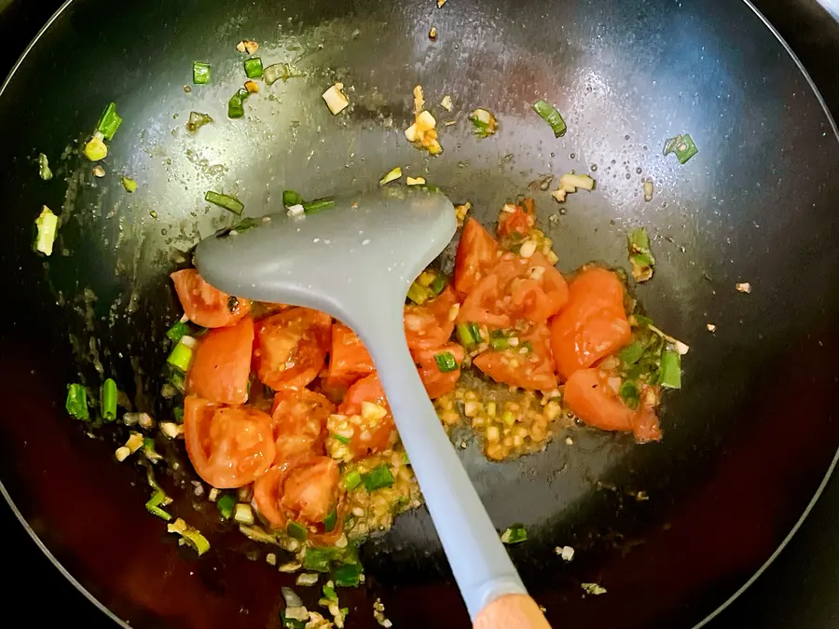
> In the real world which is larger: the tomato wedge at 590,321 or the spatula head at 333,252? Return JSON.
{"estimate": "spatula head"}
> To grasp the tomato wedge at 590,321, what opening width is needed? Give it in inches. Return JSON.
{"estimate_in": 1.2}
> Along the viewing direction, how far away is the spatula head at 333,252? Give it in inches. Return JSON.
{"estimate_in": 14.6}
